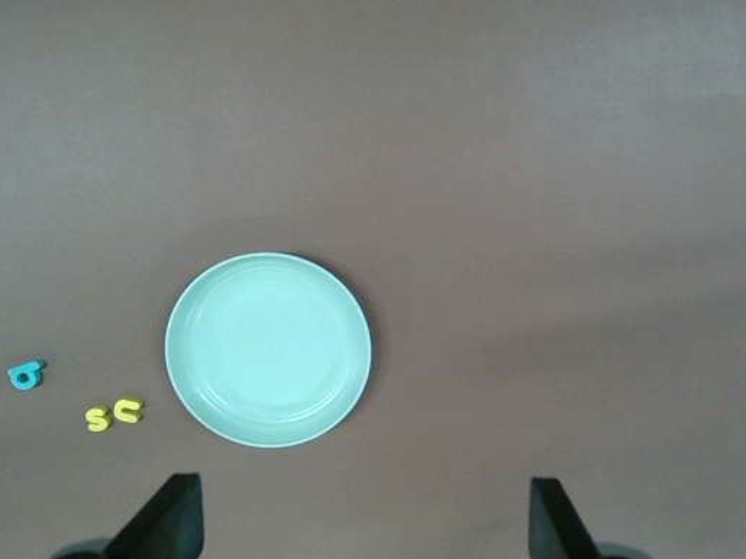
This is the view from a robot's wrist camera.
Input: Estimate how much forward motion is left before the fingertips draw level with the round pale mint-green plate at pixel <267, 333>. Give it in millimetres. Leave out the unit.
Output: 400
Input: Is the round pale mint-green plate at pixel <267, 333> located on the left relative to the gripper in this image? Reply YES or NO.
Output: YES
